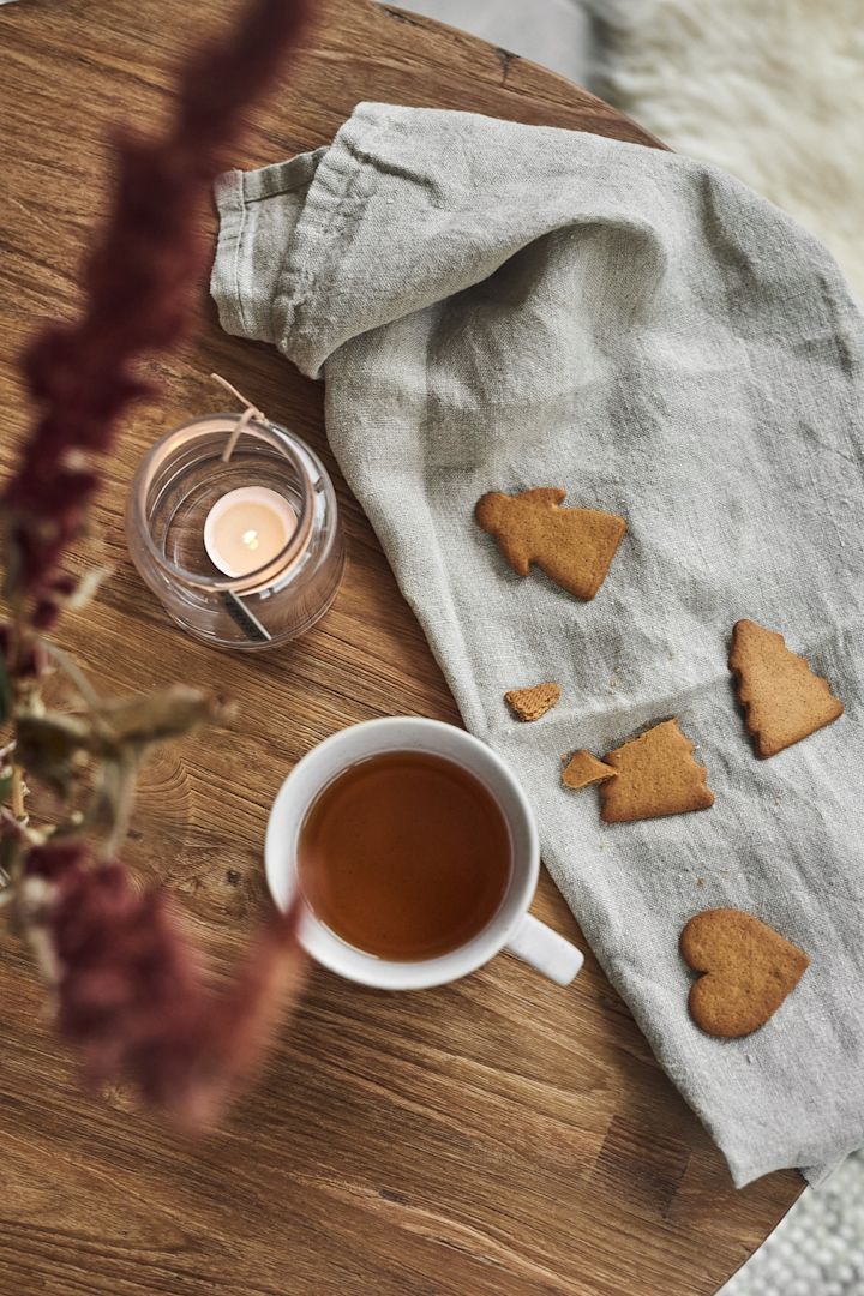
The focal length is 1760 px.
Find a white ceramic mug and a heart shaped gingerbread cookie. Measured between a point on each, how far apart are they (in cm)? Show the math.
White ceramic mug: pixel (516, 893), depth ≈ 62.2 cm
Heart shaped gingerbread cookie: pixel (738, 971), depth ≈ 66.3 cm
Gap across the image ≈ 9.3 cm
Depth gap = 66.3 - 62.2 = 4.1 cm
Distance = √(gap across the image² + depth gap²) = √(9.3² + 4.1²) = 10.2 cm
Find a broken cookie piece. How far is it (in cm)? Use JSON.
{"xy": [654, 778], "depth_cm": 67.9}
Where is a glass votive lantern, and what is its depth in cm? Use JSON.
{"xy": [238, 531], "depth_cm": 67.9}
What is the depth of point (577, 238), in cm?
69.5
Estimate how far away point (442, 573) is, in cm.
69.4
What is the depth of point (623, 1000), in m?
0.668
